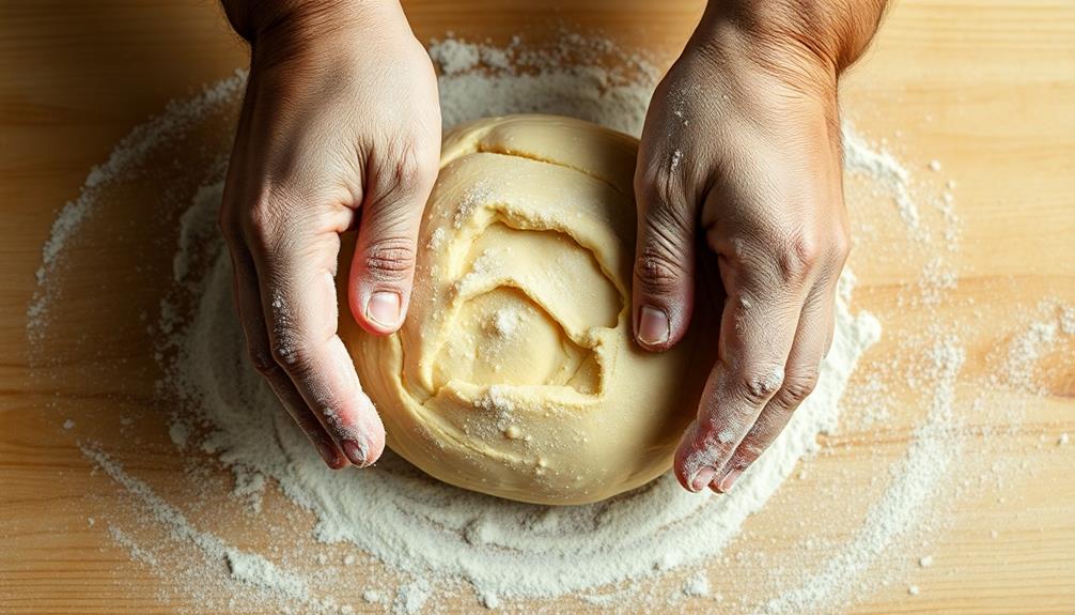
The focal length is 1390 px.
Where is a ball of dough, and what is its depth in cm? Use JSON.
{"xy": [529, 325], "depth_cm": 51.5}
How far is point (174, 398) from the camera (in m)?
0.60
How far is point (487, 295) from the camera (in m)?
0.52
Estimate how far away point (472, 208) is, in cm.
51.8
